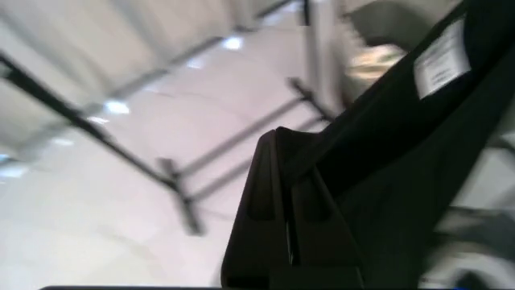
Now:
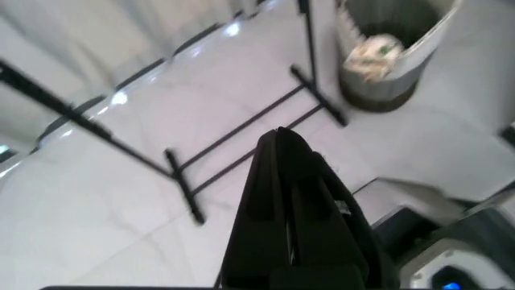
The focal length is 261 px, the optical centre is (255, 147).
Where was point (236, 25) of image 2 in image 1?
[236, 38]
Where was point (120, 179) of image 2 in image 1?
[116, 188]
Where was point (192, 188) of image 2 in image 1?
[190, 197]
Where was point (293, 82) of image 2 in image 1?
[293, 94]
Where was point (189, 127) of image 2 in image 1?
[188, 137]
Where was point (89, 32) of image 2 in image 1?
[92, 42]
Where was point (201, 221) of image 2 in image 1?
[198, 232]
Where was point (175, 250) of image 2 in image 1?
[170, 262]
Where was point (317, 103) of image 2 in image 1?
[318, 115]
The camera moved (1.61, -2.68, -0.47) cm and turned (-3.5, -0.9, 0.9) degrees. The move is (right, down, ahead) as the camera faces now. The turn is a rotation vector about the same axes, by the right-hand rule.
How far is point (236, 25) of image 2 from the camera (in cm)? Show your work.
Same point in image 1: (236, 38)
Lens distortion: small
Without the rotation = (236, 38) rotated by (3.5, 0.9, -0.9) degrees = (238, 19)
Parallax in y = 19 − 25 = -6 px, too small to triangulate
Depth by eye ≈ 153.2 cm
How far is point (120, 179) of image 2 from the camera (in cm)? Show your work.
Same point in image 1: (116, 188)
Lens distortion: small
Without the rotation = (116, 188) rotated by (3.5, 0.9, -0.9) degrees = (123, 174)
Parallax in y = 174 − 179 = -5 px, too small to triangulate
Depth by eye ≈ 125.9 cm
